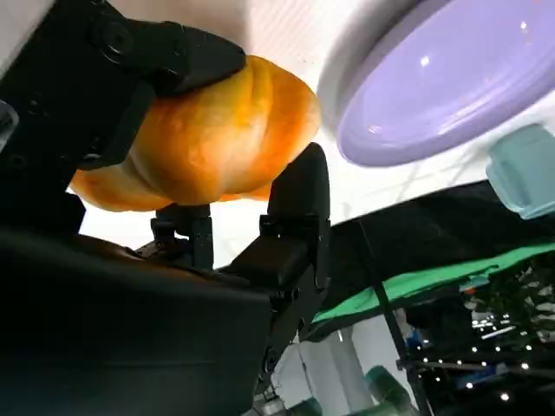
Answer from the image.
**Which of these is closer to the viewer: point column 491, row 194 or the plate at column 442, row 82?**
The plate at column 442, row 82.

